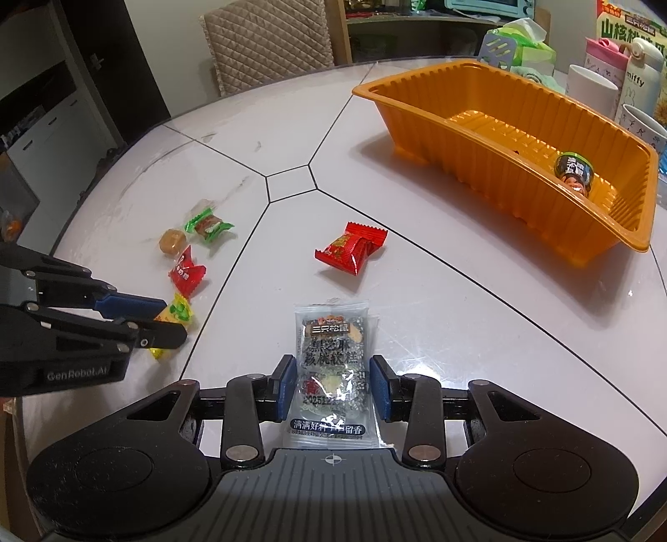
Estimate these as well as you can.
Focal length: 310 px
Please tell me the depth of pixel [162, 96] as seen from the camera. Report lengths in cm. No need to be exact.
Pixel [162, 96] sits about 106 cm away.

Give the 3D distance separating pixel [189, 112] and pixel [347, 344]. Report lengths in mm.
~582 mm

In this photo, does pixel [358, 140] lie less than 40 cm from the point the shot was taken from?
Yep.

